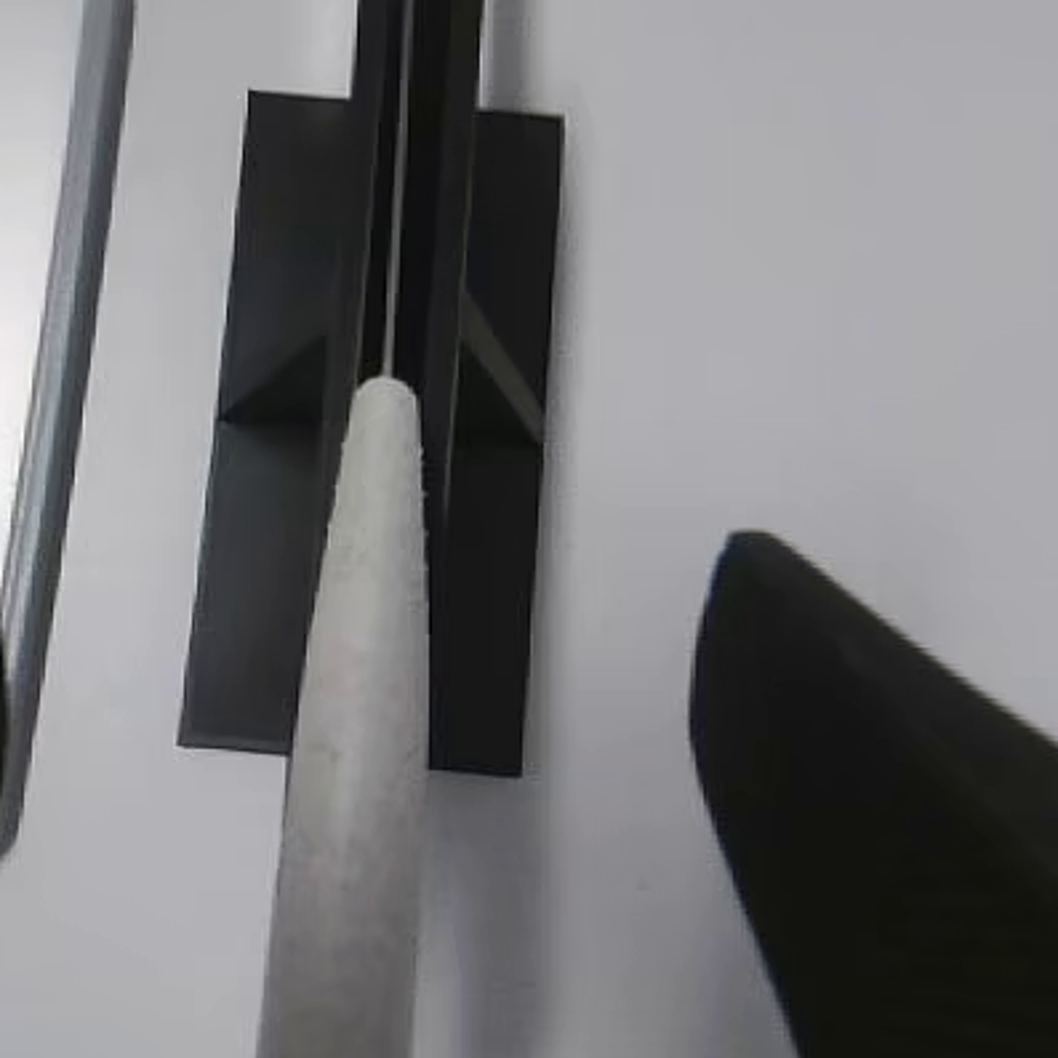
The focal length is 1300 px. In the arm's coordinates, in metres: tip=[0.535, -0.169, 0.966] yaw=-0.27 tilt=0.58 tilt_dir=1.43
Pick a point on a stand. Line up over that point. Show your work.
Stand: pixel (369, 315)
Where the gripper would land: (382, 624)
Offset right in the image ≈ -0.003 m
Offset up in the image ≈ 0.043 m
Image right, in the arm's axes = (cos(yaw), sin(yaw)) = (cos(-0.27), sin(-0.27)) = (0.964, -0.267)
Image up, in the arm's axes = (-sin(yaw), cos(yaw)) = (0.267, 0.964)
Move = offset right × image right + offset up × image up = -0.003 × (0.964, -0.267) + 0.043 × (0.267, 0.964) = (0.009, 0.042) m
New position = tip + move = (0.535, -0.169) + (0.009, 0.042) = (0.544, -0.127) m
Distance to move = √(0.009² + 0.042²) = 0.043 m
Lined up before moving (within 0.02 m)? 0.043 ≥ 0.02, so no
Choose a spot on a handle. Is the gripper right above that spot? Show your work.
Handle: pixel (361, 691)
Where the gripper would land: (382, 624)
Offset right in the image ≈ -0.003 m
Offset up in the image ≈ -0.008 m
Image right, in the arm's axes = (cos(yaw), sin(yaw)) = (cos(-0.27), sin(-0.27)) = (0.964, -0.267)
Image up, in the arm's axes = (-sin(yaw), cos(yaw)) = (0.267, 0.964)
Move = offset right × image right + offset up × image up = -0.003 × (0.964, -0.267) + (-0.008) × (0.267, 0.964) = (-0.005, -0.007) m
New position = tip + move = (0.535, -0.169) + (-0.005, -0.007) = (0.530, -0.176) m
Distance to move = √((-0.005)² + (-0.007)²) = 0.009 m
Lined up (within 0.02 m)? 0.009 < 0.02, so yes
